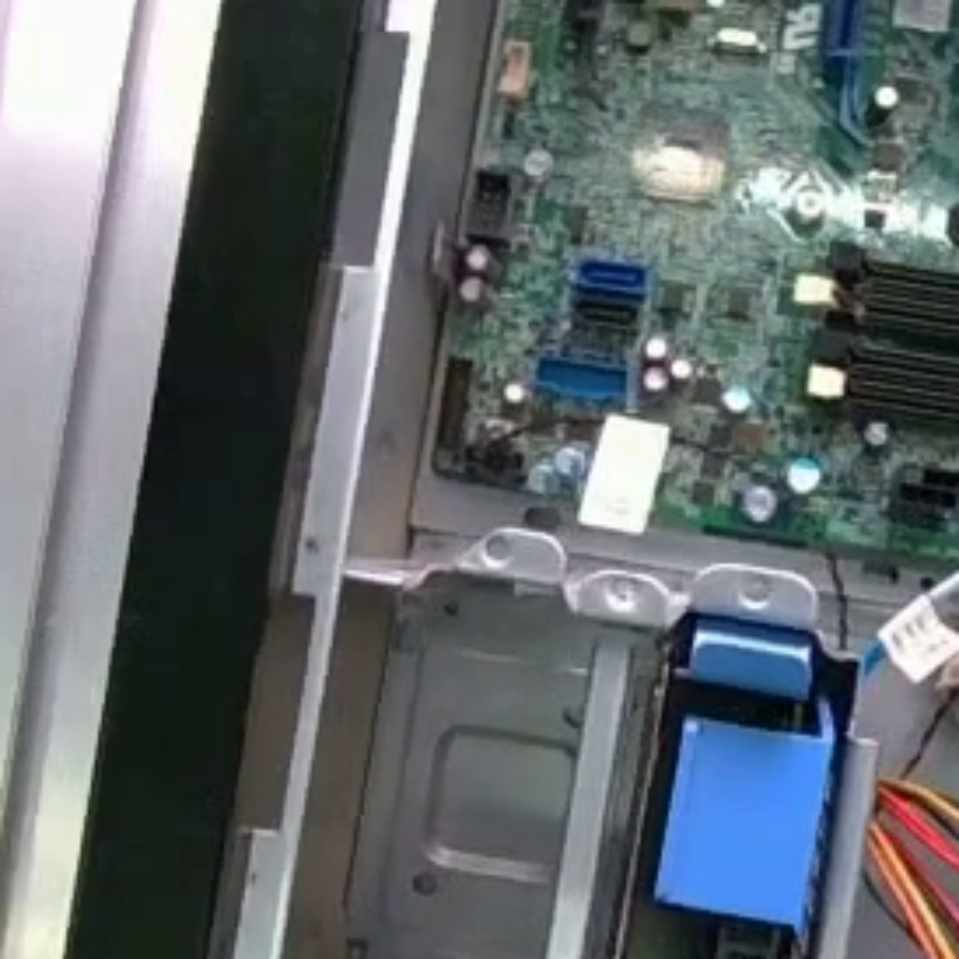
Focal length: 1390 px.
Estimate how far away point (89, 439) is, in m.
0.360
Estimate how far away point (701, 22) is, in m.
0.333
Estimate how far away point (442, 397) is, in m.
0.331
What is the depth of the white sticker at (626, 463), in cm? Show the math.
Real size ≈ 2.3 cm
Opposite edges: (610, 529), (638, 420)
Size in the image = sqrt((638 - 610)^2 + (529 - 420)^2) = 113 px
Depth = focal length * real size / size in the image = 1390 * 2.3 / 113 = 28.3 cm
